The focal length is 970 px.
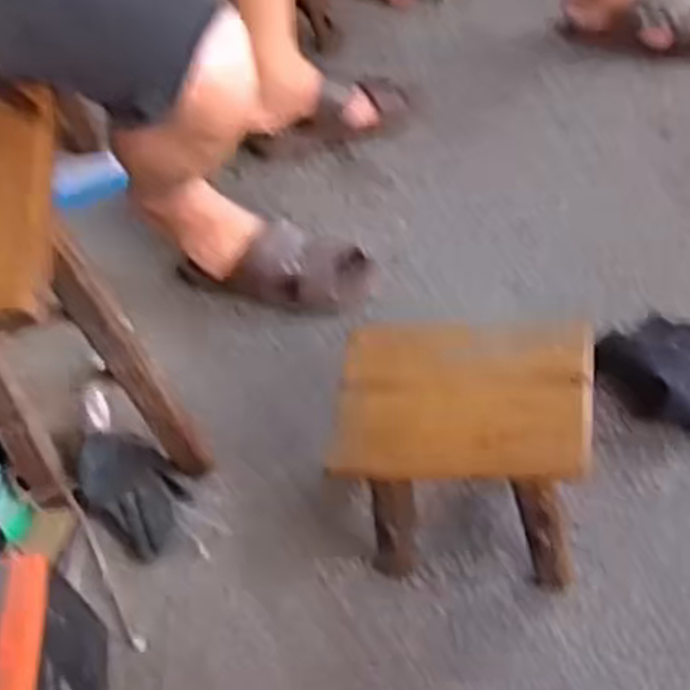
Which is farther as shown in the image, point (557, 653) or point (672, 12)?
point (672, 12)

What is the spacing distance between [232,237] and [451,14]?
641 millimetres

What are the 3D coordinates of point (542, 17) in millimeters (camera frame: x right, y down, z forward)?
(324, -525, 1609)

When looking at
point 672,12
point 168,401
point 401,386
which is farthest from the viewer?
point 672,12

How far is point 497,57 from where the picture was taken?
1.551 m

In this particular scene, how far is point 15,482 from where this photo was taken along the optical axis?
1.064m

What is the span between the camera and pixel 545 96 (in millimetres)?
1483

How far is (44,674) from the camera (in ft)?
2.738

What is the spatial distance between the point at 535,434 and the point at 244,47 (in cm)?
43.0

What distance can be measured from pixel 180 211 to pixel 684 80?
2.496 ft

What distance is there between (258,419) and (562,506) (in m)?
0.394

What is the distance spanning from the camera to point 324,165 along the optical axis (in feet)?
4.746

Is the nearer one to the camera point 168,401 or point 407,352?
point 407,352

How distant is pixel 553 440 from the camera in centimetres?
81.9

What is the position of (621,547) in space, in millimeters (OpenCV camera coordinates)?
(281, 205, 944)

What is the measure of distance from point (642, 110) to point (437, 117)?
30.0 centimetres

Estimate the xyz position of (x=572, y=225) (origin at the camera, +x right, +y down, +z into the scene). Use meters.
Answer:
(0.314, -0.163, 1.332)

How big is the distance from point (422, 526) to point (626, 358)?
29.0 centimetres

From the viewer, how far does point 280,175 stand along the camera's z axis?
57.08 inches

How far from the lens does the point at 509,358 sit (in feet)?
2.811

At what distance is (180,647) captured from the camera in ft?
3.151

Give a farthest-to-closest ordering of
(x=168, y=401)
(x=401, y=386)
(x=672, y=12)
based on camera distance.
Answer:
1. (x=672, y=12)
2. (x=168, y=401)
3. (x=401, y=386)
